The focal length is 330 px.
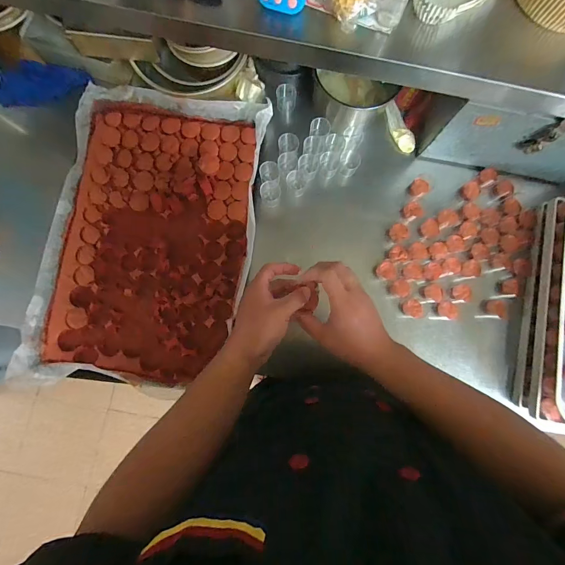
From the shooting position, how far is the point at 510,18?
1.491ft

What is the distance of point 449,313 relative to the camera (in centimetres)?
69.2

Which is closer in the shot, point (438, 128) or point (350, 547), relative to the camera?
point (350, 547)

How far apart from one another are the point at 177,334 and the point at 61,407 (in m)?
1.061

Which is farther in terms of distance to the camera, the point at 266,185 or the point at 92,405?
the point at 92,405

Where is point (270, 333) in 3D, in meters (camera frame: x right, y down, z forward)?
(-0.015, 0.061, 0.423)

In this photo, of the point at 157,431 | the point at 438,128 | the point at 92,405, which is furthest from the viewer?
the point at 92,405

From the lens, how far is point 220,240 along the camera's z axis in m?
0.711

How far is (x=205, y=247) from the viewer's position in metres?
0.710

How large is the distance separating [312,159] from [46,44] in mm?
654

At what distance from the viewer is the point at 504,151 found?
656mm

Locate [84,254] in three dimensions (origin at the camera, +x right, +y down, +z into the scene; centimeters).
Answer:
(-41.0, -6.2, 69.6)

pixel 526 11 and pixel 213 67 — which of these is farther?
pixel 213 67

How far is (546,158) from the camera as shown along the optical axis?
2.187 ft

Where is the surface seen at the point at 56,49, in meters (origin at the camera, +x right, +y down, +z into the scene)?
(-0.524, -0.544, 0.741)

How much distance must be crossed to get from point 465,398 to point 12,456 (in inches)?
73.95

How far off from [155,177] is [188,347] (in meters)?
0.372

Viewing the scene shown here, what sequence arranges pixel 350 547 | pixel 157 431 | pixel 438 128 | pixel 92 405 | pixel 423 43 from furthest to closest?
pixel 92 405
pixel 438 128
pixel 423 43
pixel 157 431
pixel 350 547

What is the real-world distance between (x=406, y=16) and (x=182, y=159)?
49.6 cm

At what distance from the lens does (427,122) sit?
70.9cm

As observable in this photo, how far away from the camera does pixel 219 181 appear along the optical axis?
71.2cm

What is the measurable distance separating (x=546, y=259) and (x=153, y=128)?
889 millimetres

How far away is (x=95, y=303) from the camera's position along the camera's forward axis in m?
0.693
